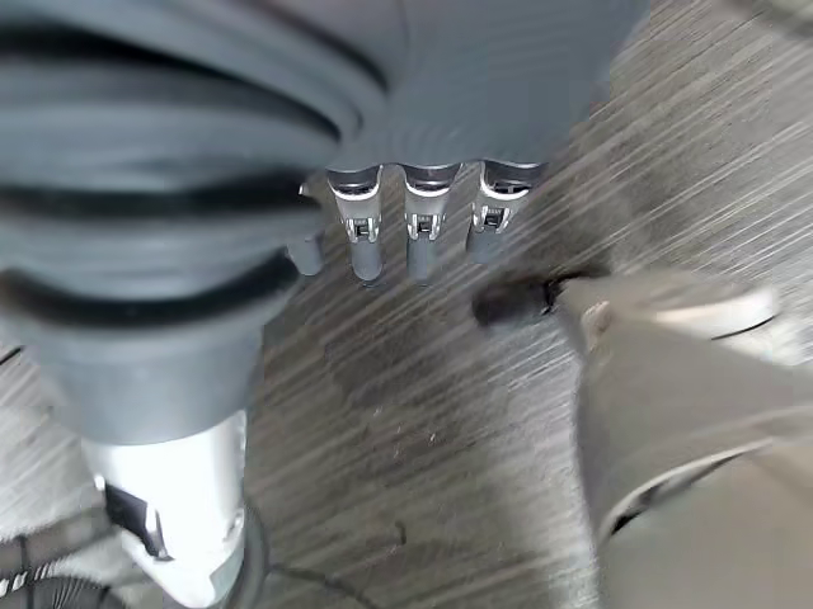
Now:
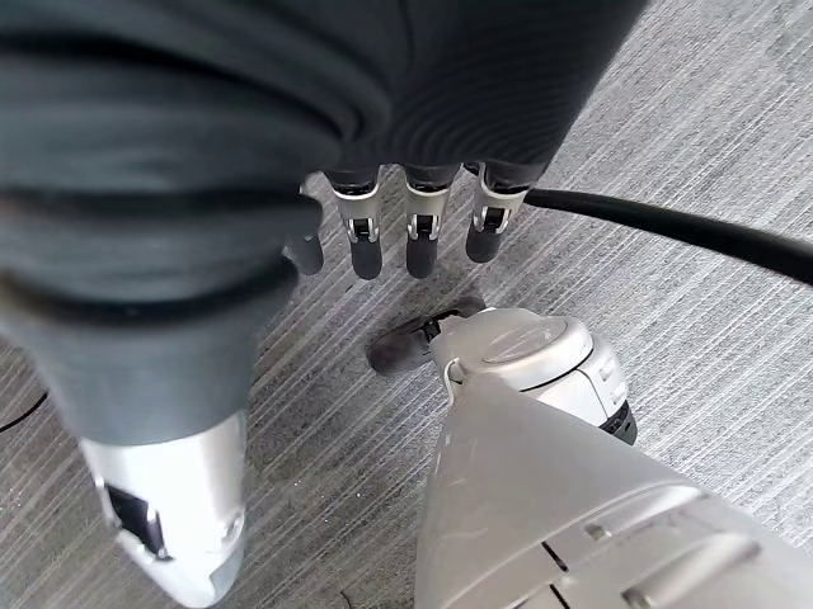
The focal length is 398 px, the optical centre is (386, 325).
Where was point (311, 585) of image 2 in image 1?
[374, 506]
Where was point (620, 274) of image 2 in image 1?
[779, 270]
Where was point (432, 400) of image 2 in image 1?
[530, 362]
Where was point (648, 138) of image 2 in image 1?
out of view
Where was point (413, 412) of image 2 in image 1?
[505, 371]
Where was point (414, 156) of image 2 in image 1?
on the gripper
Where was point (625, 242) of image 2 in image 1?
[795, 235]
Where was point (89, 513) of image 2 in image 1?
hidden
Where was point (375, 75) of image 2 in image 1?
on the gripper
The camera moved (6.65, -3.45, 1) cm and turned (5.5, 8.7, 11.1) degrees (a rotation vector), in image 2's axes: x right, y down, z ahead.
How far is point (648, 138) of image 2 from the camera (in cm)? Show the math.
In image 1: out of view, so can't triangulate
Estimated depth: about 54.8 cm
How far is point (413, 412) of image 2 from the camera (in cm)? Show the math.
In image 1: (505, 371)
Lens distortion: small
Corrected for the turn = (505, 371) rotated by (-5.5, -8.7, -11.1) degrees = (453, 390)
Parallax in x = 453 - 413 = 40 px
Pixels from centre = 453 - 386 = 67 px
Depth = (focal length * move right - pixels from centre * move ahead) / parallax = (398 * 6.65 - 67 * 1) / 40 = (2646.7 - 67) / 40 = 2579.7 / 40 = 64.5 cm
